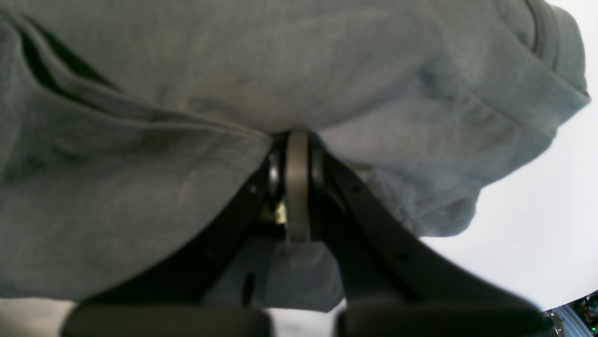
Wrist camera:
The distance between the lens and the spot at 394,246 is 6.0 cm.
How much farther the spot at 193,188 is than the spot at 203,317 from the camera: 7.8 cm.
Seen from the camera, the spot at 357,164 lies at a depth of 12.5 cm.
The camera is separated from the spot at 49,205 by 10.9 cm.
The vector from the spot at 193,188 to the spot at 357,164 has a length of 7.7 cm.
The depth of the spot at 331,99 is 10.8 cm.
